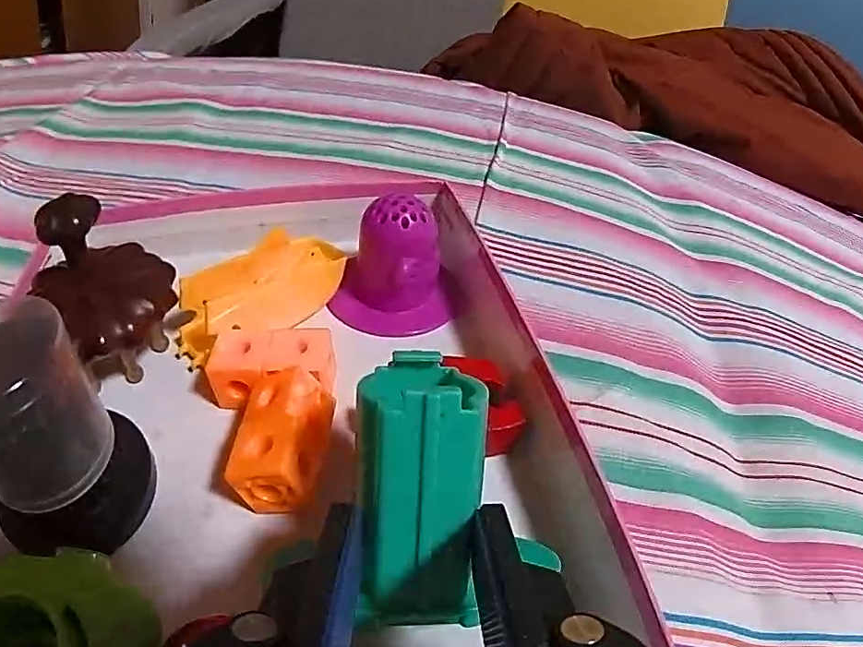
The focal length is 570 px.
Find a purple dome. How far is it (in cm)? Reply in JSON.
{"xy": [395, 265], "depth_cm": 21.1}
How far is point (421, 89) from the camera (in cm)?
40.9
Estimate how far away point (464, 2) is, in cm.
80.2
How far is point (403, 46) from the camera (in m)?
0.865
